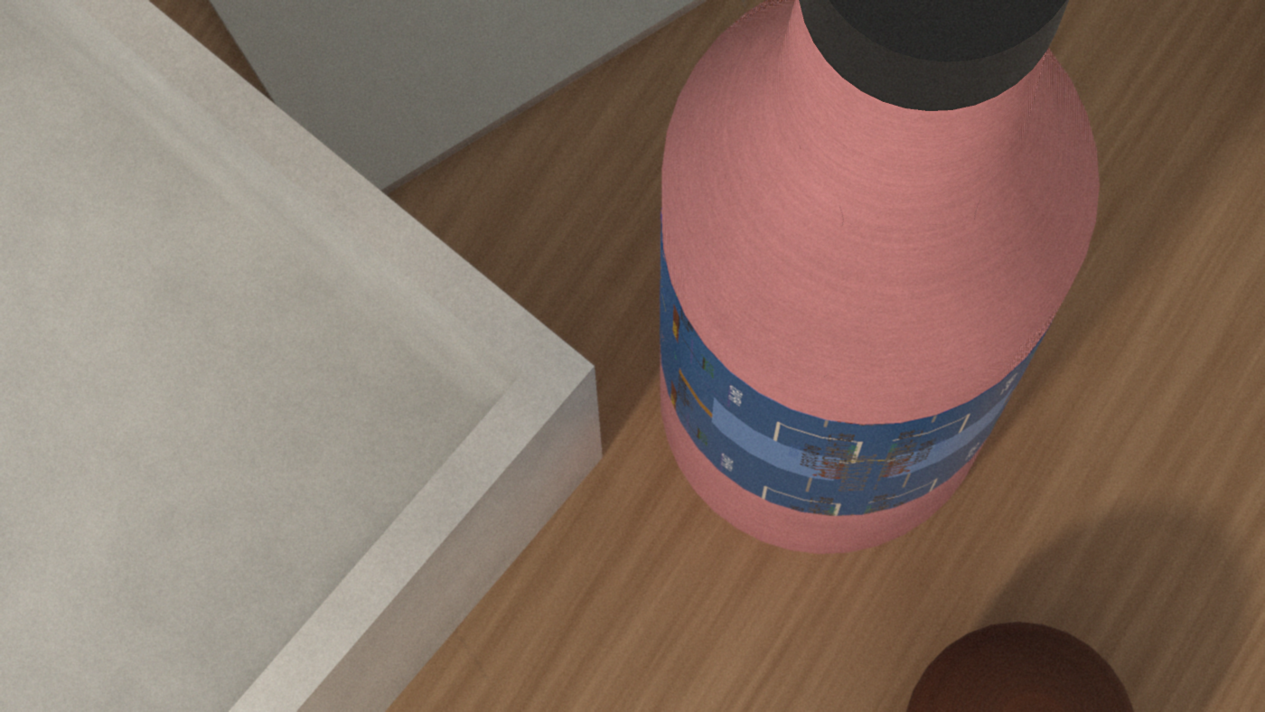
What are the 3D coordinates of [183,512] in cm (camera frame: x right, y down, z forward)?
(-8.1, 2.8, 53.3)

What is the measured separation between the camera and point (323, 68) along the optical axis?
551mm

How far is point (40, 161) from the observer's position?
54.8 centimetres

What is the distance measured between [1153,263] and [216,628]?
0.602ft

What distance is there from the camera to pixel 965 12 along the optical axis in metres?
0.31

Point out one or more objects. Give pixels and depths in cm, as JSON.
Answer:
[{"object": "bottle", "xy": [863, 255], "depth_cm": 37.3}]

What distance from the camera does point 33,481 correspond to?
21.05 inches

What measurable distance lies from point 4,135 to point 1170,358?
0.719 ft

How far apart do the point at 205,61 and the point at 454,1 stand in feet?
0.28

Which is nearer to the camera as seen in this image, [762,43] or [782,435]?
[762,43]

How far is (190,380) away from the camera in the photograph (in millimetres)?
539

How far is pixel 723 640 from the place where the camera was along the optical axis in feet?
1.74

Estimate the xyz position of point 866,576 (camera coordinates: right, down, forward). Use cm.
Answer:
(4.2, 4.0, 53.3)

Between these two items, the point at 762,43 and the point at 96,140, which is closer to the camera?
the point at 762,43

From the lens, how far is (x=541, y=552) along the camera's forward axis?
21.03 inches

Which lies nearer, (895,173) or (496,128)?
(895,173)

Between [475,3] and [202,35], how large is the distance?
5.2cm

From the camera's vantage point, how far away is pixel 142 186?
0.55 metres
